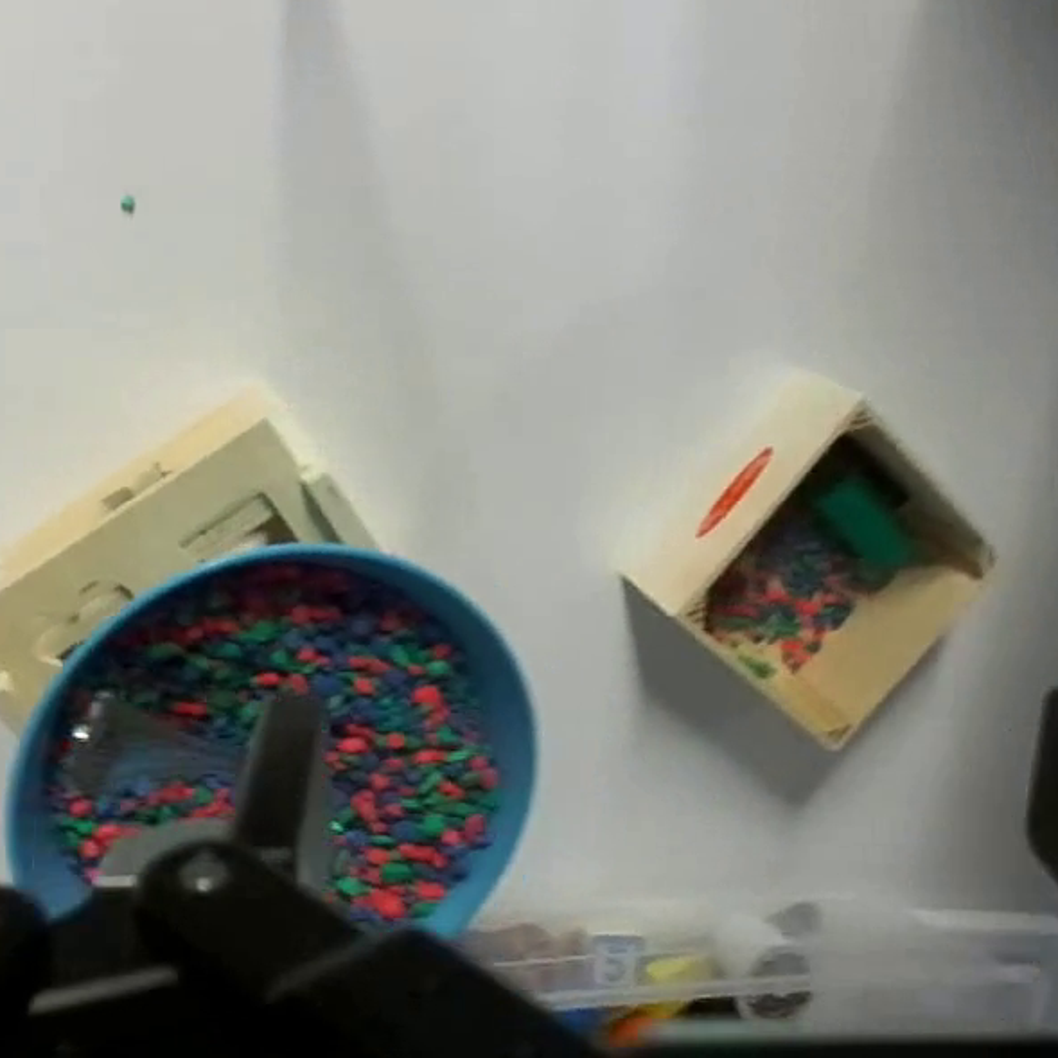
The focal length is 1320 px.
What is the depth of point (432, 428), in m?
0.61
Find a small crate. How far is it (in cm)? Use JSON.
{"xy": [816, 444], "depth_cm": 60.6}
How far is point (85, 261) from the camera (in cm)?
53.8
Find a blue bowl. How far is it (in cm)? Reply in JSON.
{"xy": [432, 597], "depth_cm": 43.5}
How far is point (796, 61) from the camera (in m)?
0.59
